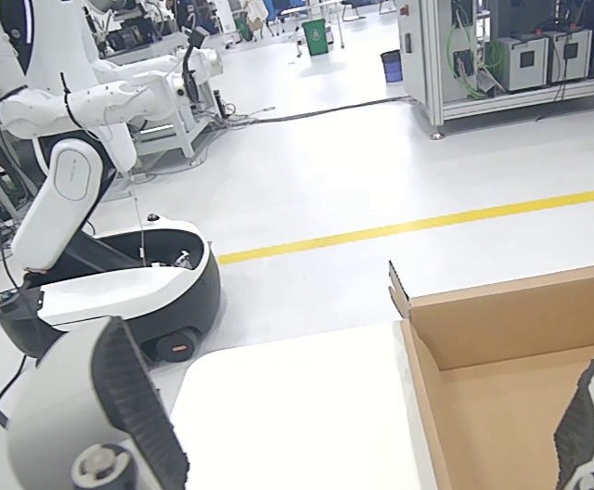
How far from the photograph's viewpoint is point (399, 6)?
3.097m

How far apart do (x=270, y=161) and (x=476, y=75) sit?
1.416m

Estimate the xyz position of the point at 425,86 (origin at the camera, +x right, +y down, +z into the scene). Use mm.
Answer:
(789, -962, 2865)

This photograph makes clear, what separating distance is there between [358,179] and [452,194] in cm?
58.9

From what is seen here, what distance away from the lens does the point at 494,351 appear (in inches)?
14.91

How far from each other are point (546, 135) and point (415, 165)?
786 mm

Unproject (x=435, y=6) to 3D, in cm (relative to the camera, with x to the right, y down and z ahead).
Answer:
(76.1, -129.8, 261.0)

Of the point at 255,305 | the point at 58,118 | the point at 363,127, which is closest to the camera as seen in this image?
the point at 58,118

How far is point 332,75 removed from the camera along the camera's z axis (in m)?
4.885

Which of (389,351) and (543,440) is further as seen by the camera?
(389,351)

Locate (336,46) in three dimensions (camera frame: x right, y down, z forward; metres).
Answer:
(0.514, -2.468, 6.123)

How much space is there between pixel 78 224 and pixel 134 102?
52.8 centimetres

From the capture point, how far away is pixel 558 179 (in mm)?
2120

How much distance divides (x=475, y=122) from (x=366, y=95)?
51.58 inches

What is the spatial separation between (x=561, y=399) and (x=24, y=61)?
1386 mm

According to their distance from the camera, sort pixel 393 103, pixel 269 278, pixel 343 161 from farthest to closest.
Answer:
pixel 393 103 > pixel 343 161 > pixel 269 278

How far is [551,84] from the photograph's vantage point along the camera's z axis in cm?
277.9

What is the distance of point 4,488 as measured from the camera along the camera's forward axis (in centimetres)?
51.3

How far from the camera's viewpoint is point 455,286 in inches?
63.12

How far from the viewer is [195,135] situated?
12.192ft

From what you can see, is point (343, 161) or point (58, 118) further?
point (343, 161)

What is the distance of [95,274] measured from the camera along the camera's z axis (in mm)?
1586

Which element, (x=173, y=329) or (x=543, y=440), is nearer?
(x=543, y=440)
